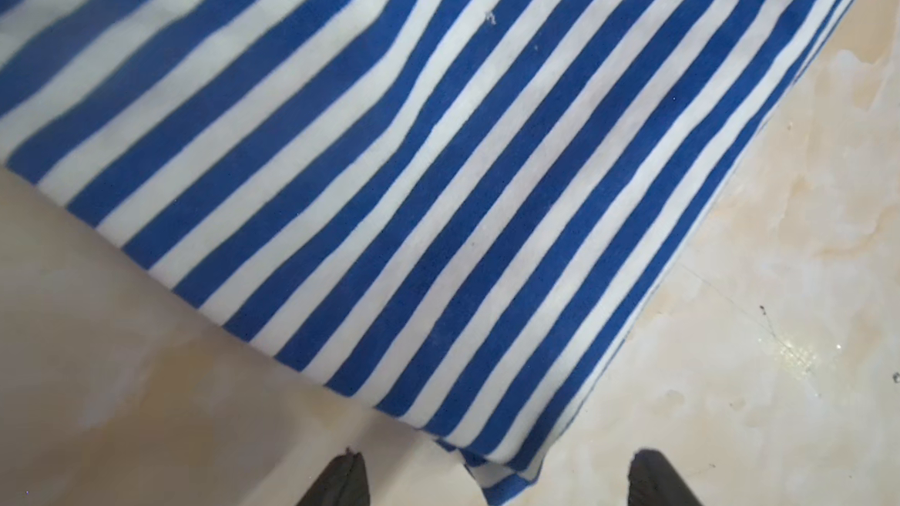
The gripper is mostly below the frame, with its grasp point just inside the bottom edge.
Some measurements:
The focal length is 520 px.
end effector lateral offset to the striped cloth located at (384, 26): 1.9 cm left.
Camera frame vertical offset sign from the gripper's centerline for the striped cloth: Up.
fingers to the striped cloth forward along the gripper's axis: 3.5 cm.
